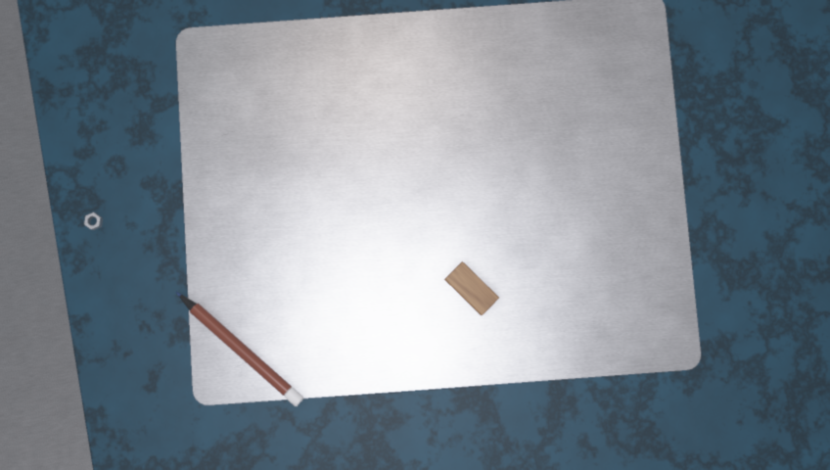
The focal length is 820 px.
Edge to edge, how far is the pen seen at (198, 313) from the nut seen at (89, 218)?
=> Approximately 0.089 m
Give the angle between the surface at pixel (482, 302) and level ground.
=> Approximately 0°
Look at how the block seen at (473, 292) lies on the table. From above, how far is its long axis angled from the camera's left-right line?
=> Approximately 45°
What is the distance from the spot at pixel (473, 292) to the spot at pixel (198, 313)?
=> Approximately 0.236 m
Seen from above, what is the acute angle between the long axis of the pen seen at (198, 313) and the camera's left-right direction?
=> Approximately 41°
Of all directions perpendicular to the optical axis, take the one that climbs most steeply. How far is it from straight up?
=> Approximately 85°
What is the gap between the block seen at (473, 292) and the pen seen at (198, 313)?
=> Approximately 0.156 m
